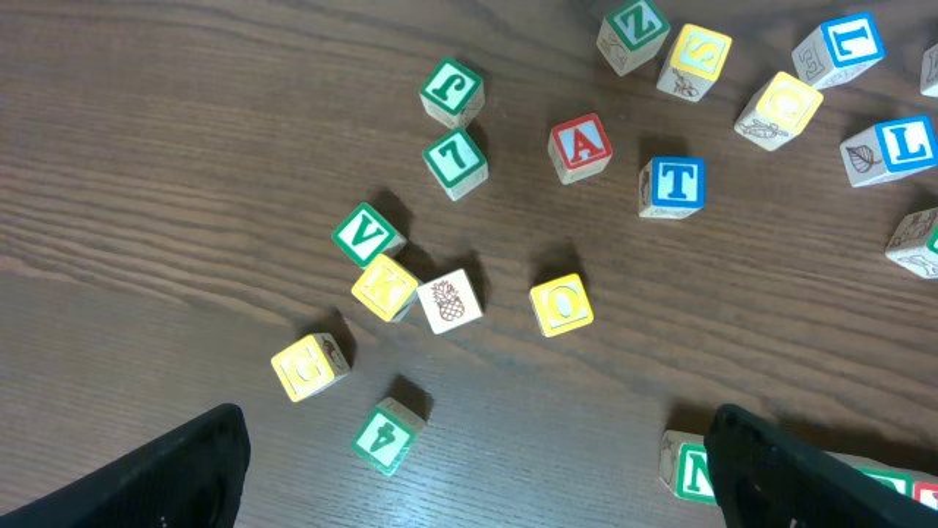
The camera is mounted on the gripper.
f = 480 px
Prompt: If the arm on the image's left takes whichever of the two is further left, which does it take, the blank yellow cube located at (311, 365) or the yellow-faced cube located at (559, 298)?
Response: the blank yellow cube

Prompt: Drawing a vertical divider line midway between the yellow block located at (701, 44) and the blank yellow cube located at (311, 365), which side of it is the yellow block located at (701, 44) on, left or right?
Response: right

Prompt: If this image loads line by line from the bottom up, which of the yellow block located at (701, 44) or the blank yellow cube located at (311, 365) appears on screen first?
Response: the blank yellow cube

